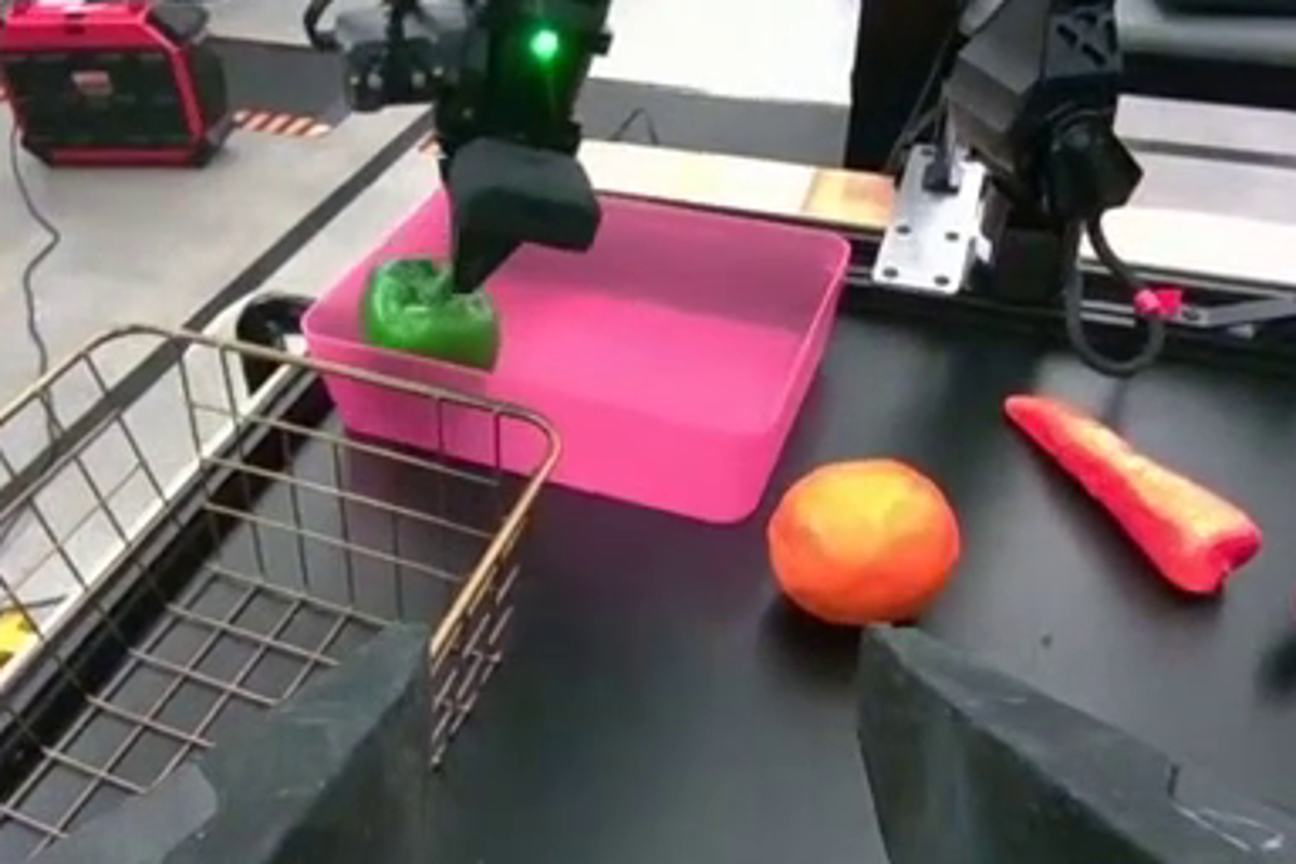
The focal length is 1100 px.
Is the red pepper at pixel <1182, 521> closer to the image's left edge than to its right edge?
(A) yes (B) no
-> (B) no
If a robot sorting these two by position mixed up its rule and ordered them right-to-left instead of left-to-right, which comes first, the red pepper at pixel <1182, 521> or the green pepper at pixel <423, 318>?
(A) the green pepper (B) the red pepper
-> (B) the red pepper
